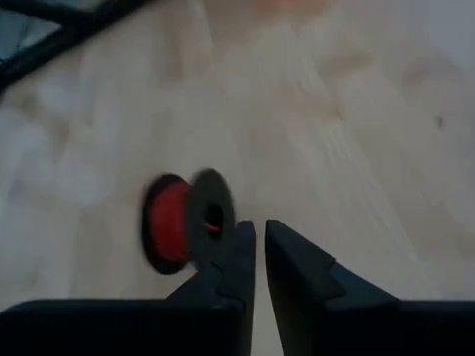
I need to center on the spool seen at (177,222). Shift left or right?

The spool seen at (177,222)? left.

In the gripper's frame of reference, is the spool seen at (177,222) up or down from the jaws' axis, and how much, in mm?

Move 33 mm down.

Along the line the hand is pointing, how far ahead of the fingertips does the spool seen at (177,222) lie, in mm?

About 70 mm.

